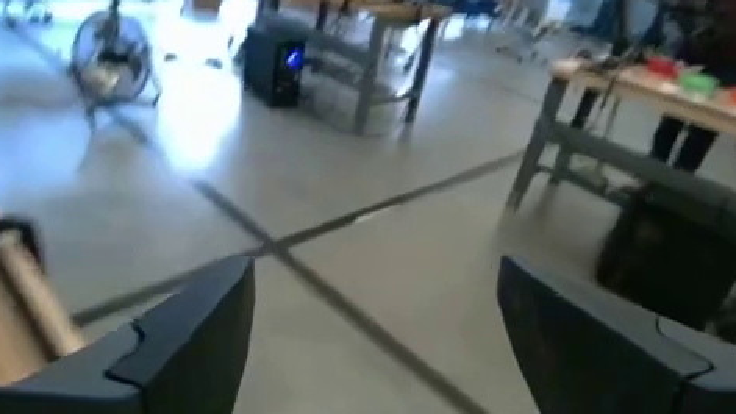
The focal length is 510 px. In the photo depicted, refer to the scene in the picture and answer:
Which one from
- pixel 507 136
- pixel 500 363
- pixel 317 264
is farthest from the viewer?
pixel 507 136

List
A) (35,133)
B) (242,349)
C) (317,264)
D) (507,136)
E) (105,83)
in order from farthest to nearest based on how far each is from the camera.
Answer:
(507,136) → (105,83) → (35,133) → (317,264) → (242,349)

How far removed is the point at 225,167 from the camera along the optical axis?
2.43 meters

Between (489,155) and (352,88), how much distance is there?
3.634 feet

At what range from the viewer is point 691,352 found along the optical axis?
67mm

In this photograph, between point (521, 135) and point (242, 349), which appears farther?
point (521, 135)

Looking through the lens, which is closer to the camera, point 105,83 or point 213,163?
point 213,163

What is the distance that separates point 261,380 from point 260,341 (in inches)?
5.84

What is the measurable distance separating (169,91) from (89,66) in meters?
0.48

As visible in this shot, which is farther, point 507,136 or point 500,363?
point 507,136

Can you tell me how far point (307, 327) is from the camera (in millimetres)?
1650

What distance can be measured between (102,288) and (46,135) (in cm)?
124.0

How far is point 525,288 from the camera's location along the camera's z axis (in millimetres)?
97

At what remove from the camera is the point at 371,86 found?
2917 mm

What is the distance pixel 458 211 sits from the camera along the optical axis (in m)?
2.41

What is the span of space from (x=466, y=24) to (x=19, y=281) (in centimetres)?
502.9

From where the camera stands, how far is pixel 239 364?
94 mm

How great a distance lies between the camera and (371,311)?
5.756 ft

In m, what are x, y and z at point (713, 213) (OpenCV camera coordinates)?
(1.291, 0.022, 1.972)

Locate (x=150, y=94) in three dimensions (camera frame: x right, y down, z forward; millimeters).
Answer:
(-1338, -693, 3045)

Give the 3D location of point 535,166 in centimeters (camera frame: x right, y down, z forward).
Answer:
(76.5, -18.9, 239.0)

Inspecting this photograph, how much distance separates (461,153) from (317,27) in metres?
1.17

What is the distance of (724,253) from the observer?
193.9 cm
